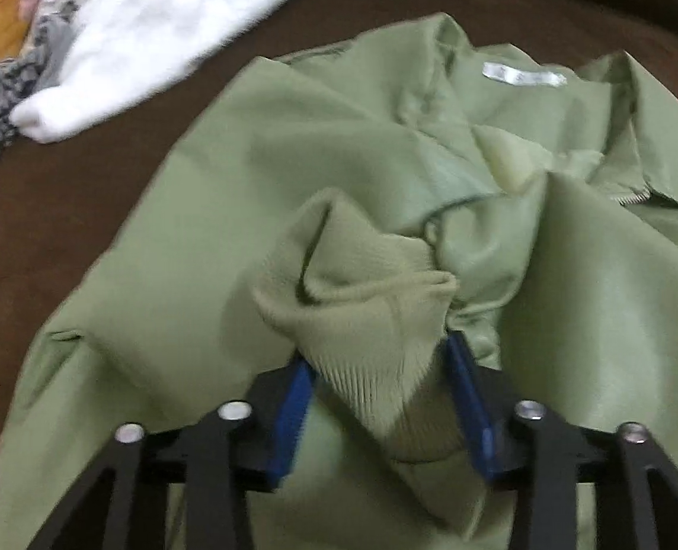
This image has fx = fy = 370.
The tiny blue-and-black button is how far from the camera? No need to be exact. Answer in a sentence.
No tiny blue-and-black button in view, so I can't say.

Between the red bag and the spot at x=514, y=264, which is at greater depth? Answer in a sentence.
This photo doesn't show any red bag.

From the camera's point of view, is the spot at x=408, y=226 more than 8 centimetres away?
Yes.

Report the depth value at the ribbed cuff. No need to be exact. Tell me briefly.
Roughly 11 centimetres.

